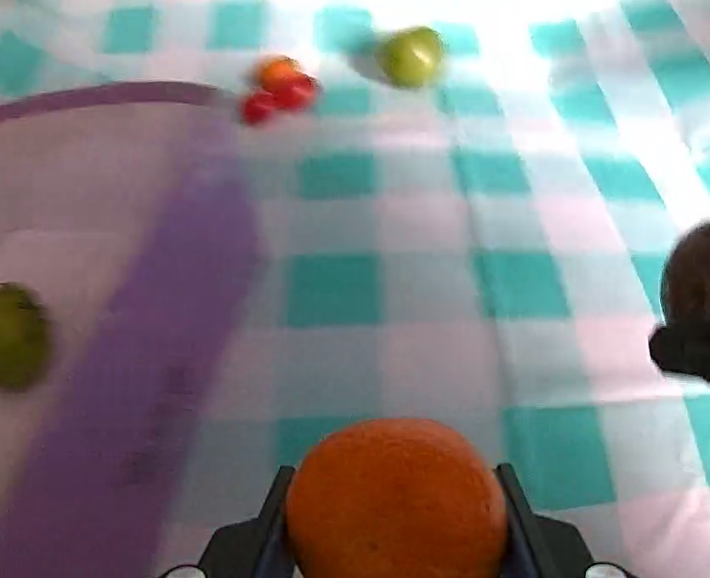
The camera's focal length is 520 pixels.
Distance between the orange located at 397,524 and the spot at pixel 490,513 please -> 1.8 centimetres
Which lies at a shorter distance from the camera: the green fruit located at 6,337 or the spot at pixel 231,543? -> The spot at pixel 231,543
Depth ordering question: the orange located at 397,524 in front of the purple bin located at 121,380 relative to the camera? -> Yep
Tell me which of the spot at pixel 8,558 and the worktop located at 571,235 is more distant from the lens. -> The worktop located at 571,235
I'd like to know which is nearer the camera: the spot at pixel 50,345 or the spot at pixel 490,513. -> The spot at pixel 490,513
How far does the camera sit from the spot at pixel 374,61? -> 49.4 centimetres
So how far is the spot at pixel 8,558 from the worktop located at 571,235? -> 34.9 centimetres
How far from the camera would you say the spot at pixel 43,318 is? -> 26.9 centimetres
